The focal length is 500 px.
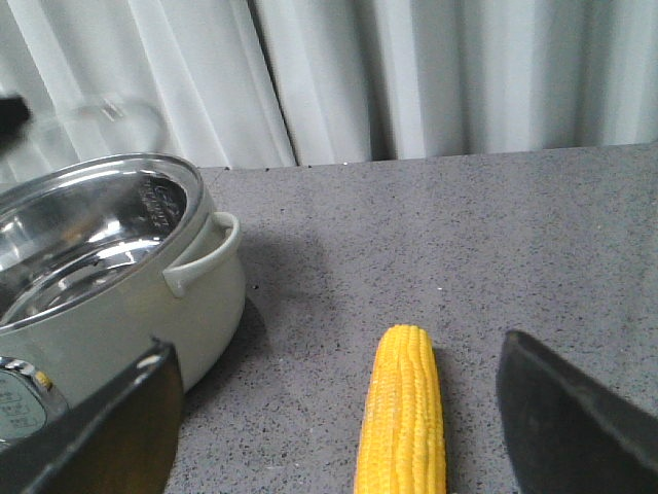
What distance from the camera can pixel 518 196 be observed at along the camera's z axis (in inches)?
21.39

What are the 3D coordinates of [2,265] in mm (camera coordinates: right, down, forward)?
(-305, 26, 468)

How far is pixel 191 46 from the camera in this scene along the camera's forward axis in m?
0.639

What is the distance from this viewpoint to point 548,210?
1.676 feet

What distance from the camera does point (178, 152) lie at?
769 mm

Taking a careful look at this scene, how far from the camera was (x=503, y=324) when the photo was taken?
40.3 cm

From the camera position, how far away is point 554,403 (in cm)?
8.4

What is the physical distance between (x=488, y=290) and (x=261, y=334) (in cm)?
20.3

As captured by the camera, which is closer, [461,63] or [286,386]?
[286,386]

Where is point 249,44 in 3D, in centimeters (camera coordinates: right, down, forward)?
(-10.4, -23.8, 62.9)

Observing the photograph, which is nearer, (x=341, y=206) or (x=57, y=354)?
(x=57, y=354)

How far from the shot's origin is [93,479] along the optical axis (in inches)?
2.74

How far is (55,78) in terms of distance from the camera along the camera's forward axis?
735 millimetres

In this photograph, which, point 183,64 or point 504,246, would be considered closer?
point 504,246

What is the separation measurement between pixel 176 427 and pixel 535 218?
0.472 meters

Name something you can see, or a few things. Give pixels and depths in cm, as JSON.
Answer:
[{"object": "pot", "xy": [114, 279], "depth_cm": 32.3}]

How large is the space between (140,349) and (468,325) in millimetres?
250

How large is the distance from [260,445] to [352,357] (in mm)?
96
